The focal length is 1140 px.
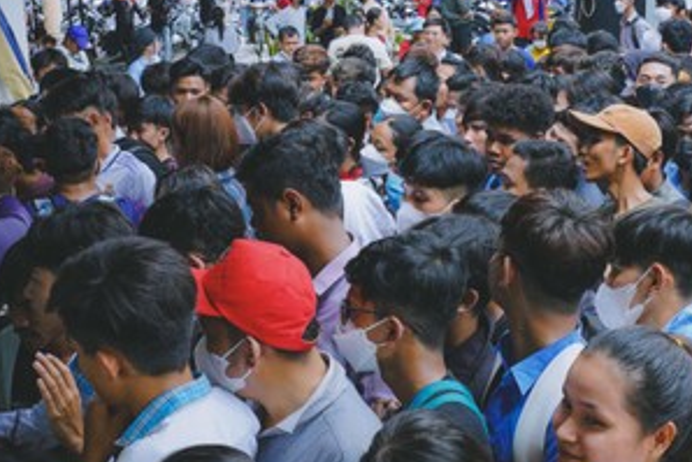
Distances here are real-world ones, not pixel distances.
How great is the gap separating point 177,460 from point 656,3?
1153cm

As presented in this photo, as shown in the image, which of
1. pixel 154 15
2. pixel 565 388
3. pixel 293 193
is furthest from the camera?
pixel 154 15

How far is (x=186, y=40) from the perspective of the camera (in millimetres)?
24092

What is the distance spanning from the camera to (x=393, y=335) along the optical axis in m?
3.07

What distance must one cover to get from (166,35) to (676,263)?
70.0 feet

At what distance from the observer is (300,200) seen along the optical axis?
390 centimetres

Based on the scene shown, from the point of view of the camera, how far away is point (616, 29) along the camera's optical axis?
1282 centimetres

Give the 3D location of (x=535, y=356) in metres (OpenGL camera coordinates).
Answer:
(0.53, -0.35, -3.12)

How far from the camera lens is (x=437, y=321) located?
3.08 metres

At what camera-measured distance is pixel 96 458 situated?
2810 millimetres

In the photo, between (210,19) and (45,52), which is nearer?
(45,52)

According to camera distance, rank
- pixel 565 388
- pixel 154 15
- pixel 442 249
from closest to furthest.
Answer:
1. pixel 565 388
2. pixel 442 249
3. pixel 154 15

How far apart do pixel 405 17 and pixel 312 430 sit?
2348cm

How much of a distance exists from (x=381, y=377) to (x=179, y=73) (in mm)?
5306

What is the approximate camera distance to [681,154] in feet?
19.4

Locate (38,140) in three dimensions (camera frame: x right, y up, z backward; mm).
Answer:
(-1472, 433, -5763)

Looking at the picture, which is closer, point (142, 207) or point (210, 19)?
point (142, 207)

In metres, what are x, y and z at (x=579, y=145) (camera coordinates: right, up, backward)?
(1.00, 0.37, -4.80)

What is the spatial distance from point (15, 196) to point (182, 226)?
1.53 metres

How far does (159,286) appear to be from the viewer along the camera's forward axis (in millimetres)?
2613

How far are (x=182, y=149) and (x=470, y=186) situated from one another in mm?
1716

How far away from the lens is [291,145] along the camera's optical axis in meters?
3.92

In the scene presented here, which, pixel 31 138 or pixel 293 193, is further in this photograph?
pixel 31 138
